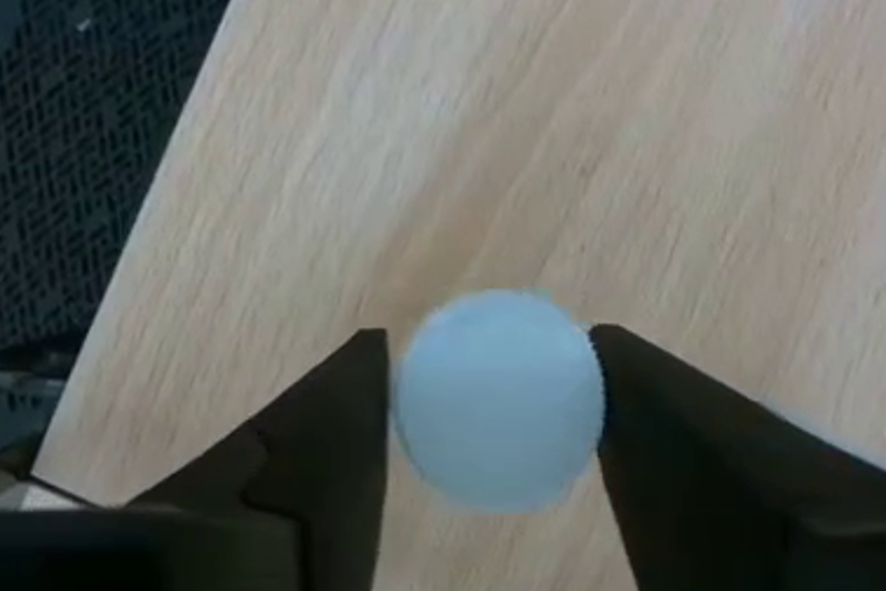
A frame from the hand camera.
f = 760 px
Q: Going by the photo, to move the pale-blue bottle to where the shelf board near (x=692, y=83) is, would you go right or left?
A: Right
Q: Imagine the robot picked up the shelf board near (x=692, y=83) and placed it at the pale-blue bottle. Would it have moved the object closer to the camera or farther from the camera?
A: Closer
Q: If someone slid the pale-blue bottle over to the shelf board near (x=692, y=83), would it travel up or down in the frame?
A: Up
